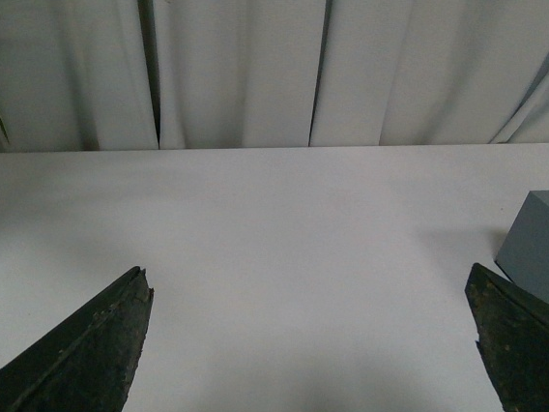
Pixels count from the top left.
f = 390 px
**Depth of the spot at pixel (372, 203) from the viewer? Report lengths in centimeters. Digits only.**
45.5

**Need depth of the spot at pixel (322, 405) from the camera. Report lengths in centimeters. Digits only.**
25.2

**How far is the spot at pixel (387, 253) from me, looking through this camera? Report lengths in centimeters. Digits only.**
38.2

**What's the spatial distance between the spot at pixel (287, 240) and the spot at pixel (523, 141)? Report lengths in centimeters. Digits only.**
45.6

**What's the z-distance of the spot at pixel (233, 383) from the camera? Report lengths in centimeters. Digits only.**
26.2

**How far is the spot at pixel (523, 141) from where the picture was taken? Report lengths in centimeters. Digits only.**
60.9

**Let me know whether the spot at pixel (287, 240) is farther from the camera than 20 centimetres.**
yes

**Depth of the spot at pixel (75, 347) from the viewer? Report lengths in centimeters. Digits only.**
6.8

